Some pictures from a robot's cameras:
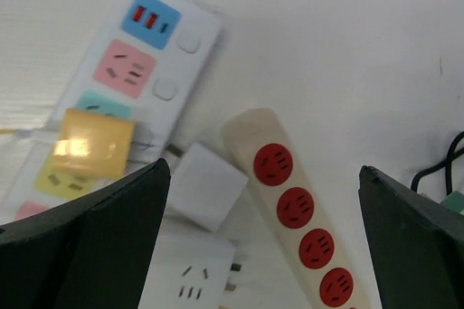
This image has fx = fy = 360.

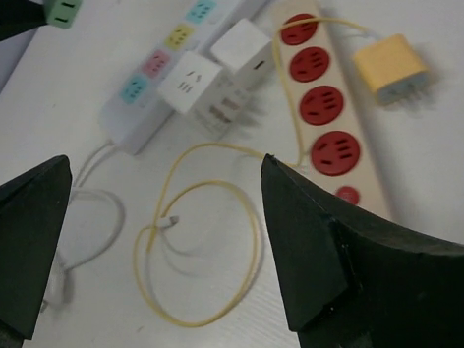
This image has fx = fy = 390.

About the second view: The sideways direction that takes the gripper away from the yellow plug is left.
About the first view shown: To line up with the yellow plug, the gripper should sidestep left.
